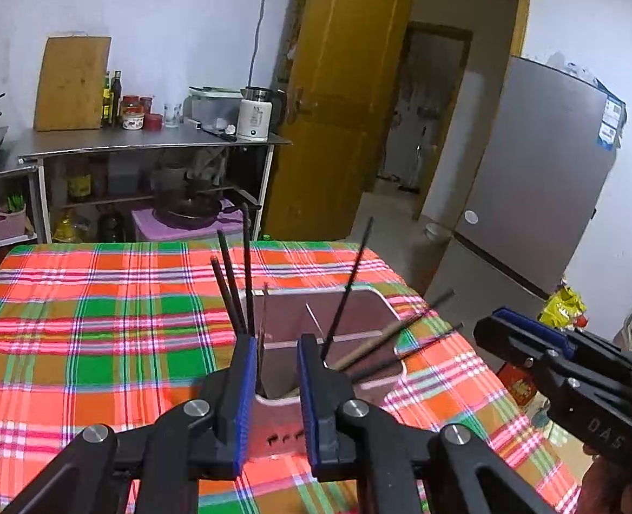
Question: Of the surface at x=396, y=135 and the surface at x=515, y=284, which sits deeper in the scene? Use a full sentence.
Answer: In this photo, of the surface at x=396, y=135 and the surface at x=515, y=284, the more distant one is the surface at x=396, y=135.

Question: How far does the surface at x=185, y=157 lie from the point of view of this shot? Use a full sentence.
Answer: Along the camera's viewing axis, the surface at x=185, y=157 is 1.54 meters out.

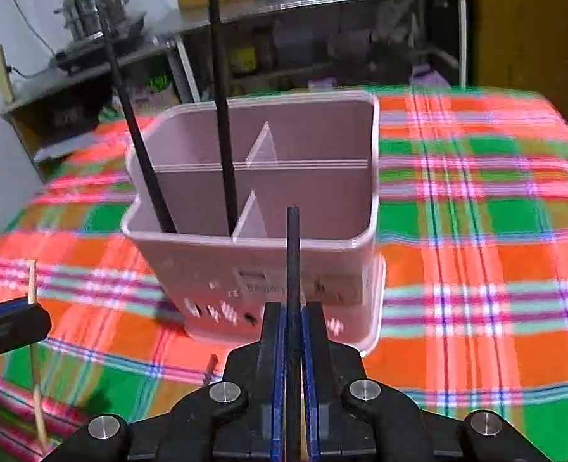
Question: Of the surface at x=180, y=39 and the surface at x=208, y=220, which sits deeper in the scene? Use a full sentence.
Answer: In this photo, of the surface at x=180, y=39 and the surface at x=208, y=220, the more distant one is the surface at x=180, y=39.

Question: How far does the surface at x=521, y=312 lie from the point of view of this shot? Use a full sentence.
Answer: Along the camera's viewing axis, the surface at x=521, y=312 is 0.24 meters out.

